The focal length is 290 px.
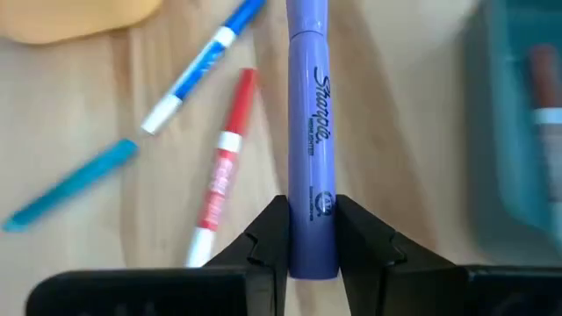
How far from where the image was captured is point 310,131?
0.098 meters

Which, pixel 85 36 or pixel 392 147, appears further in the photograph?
pixel 85 36

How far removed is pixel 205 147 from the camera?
0.185 metres

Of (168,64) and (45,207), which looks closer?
(45,207)

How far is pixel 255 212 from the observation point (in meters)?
0.172

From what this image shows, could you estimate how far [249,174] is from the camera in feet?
0.586

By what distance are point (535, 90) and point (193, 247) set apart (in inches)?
9.16

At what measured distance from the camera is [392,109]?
0.616ft

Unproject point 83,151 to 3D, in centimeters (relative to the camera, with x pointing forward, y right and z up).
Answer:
(18.6, -13.4, 0.4)

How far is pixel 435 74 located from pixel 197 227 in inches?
7.33

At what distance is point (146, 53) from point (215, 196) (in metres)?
0.120

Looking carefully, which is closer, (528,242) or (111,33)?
(528,242)

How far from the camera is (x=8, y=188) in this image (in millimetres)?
181

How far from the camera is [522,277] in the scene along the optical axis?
0.035 m

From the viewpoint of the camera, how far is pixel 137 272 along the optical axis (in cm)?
3.6

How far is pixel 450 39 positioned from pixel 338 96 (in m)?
0.092

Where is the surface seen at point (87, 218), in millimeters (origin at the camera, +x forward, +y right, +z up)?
(174, -123, -37)

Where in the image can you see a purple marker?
(313, 132)
